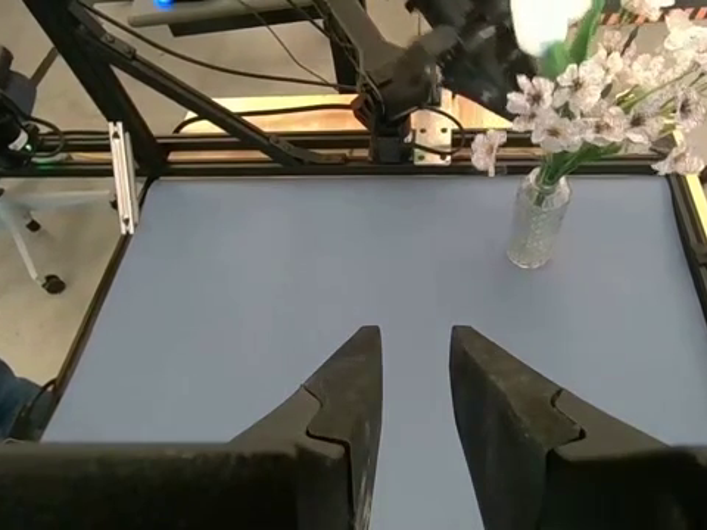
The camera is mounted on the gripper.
(1) Which object has the greater depth, point (5, 326) or point (391, 237)?
Solution: Point (5, 326)
(2) quick q: point (545, 327) under 50 inches from the cam?
Solution: Yep
(3) Find the real distance, not the image one, between point (5, 326) and point (25, 423).
Solution: 54.9 inches
(4) Under 40 inches from the camera, point (628, 218)?
Solution: Yep
(5) What depth does the camera see point (234, 430) at?
Solution: 20.0 inches
(6) I'd like the distance from the camera to point (25, 423).
Solution: 20.8 inches
(7) Looking at this photo, what's the depth of point (548, 301)?
Solution: 21.4 inches
